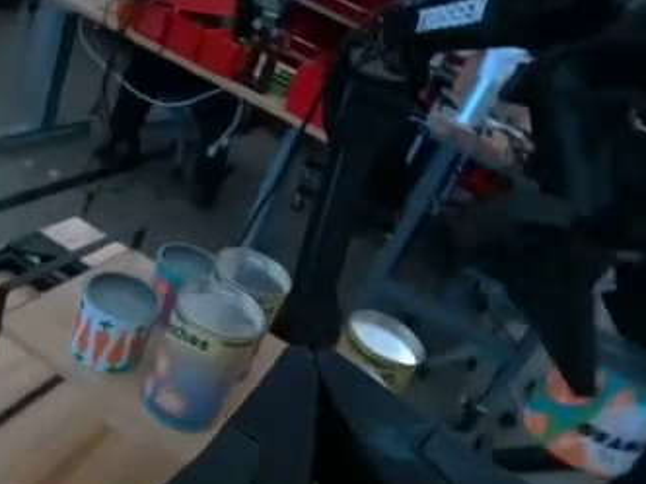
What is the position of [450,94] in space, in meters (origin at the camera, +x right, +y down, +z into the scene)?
(0.426, -0.500, 2.219)

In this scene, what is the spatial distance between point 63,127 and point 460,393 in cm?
226.9

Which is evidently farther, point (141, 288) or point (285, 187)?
point (285, 187)

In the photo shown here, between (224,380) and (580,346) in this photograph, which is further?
(224,380)

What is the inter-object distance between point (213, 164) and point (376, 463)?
2825 mm

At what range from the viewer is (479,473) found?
0.216 ft

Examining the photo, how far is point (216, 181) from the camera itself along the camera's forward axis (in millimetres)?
2966

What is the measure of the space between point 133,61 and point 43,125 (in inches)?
28.85

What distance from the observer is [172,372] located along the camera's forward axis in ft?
1.45

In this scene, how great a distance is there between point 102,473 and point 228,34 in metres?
2.04

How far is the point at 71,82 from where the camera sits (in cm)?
321.1

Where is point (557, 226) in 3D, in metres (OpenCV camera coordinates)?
(0.116, -0.007, 0.329)

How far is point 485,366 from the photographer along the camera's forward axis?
9.417ft

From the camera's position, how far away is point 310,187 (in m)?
3.70

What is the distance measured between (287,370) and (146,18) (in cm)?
247.3

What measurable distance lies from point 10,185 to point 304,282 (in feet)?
7.58

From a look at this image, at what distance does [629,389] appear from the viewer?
1.190 feet

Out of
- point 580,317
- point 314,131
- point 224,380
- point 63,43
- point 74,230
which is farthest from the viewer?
point 63,43

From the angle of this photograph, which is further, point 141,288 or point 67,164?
point 67,164

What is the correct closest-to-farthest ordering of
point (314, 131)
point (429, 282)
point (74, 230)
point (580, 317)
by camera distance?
1. point (580, 317)
2. point (74, 230)
3. point (314, 131)
4. point (429, 282)

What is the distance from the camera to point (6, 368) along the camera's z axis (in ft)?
2.07

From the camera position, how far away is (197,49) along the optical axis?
2.29 metres

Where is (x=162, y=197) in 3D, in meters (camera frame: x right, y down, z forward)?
(-0.782, -0.216, 3.016)
